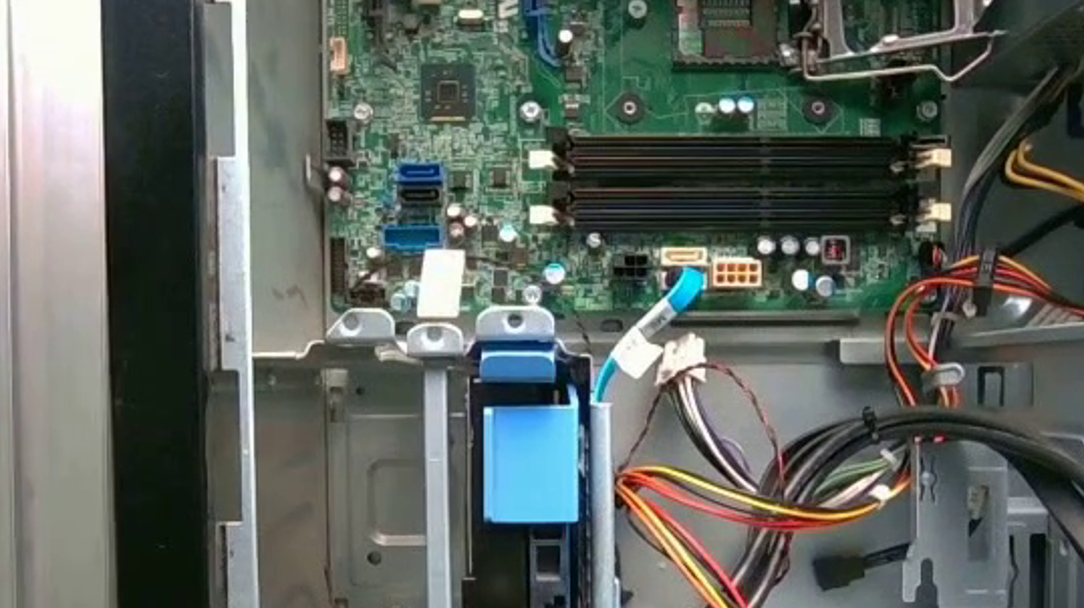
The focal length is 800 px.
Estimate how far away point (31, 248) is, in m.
0.333
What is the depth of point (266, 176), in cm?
25.1
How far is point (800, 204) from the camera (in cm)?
31.1
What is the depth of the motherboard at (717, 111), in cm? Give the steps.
Real size ≈ 24.3 cm
Endpoints: (327, 111), (939, 111)
Apparent size = 939 − 327 = 612 px
Depth = focal length × real size / apparent size = 800 × 24.3 / 612 = 31.8 cm
